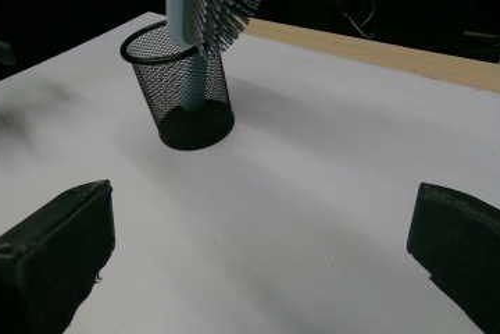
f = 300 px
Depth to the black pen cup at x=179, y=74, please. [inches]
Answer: That's 9.7 inches.
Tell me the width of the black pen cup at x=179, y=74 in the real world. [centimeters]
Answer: I'd put it at 7.5 centimeters.
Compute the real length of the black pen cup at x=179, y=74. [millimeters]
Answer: I'd guess 129 millimeters.
